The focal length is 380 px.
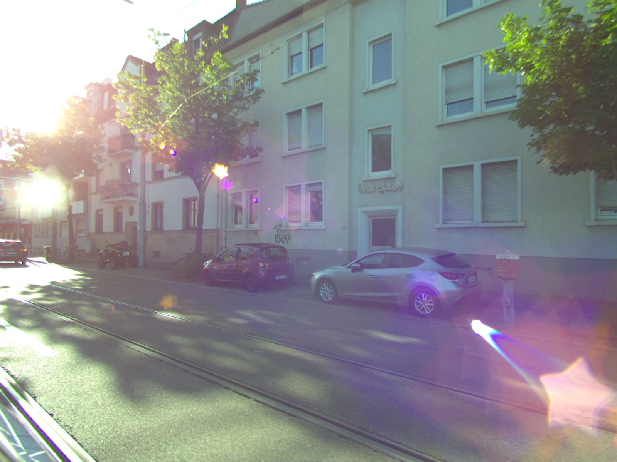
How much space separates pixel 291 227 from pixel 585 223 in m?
10.2

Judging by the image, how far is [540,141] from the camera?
838 cm

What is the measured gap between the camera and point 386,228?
13628 mm

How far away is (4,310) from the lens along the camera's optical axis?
26.9ft

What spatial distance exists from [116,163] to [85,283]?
646 inches

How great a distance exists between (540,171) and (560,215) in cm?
119

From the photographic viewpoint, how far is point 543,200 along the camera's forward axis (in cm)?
996

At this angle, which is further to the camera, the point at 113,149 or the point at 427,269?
the point at 113,149

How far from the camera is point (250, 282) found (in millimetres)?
12098

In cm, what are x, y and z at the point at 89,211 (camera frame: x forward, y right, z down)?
(3098, -1760, -153)

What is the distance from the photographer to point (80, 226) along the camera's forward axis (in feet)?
107

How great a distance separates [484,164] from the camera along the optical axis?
1108cm

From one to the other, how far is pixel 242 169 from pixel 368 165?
6802 mm

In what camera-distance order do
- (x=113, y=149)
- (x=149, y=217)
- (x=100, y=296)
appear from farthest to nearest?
(x=113, y=149) > (x=149, y=217) > (x=100, y=296)

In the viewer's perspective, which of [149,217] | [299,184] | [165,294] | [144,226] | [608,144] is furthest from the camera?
[149,217]

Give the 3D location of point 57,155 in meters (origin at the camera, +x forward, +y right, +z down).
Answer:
(22.45, -14.59, -4.27)

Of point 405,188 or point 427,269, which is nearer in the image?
point 427,269

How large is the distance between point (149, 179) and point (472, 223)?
793 inches

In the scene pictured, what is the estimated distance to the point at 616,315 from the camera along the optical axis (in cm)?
680

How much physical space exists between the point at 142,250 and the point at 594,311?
19648mm

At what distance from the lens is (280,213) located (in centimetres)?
1643

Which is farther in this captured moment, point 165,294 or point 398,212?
point 398,212

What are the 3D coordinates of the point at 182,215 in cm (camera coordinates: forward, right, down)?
(2172, -706, -87)
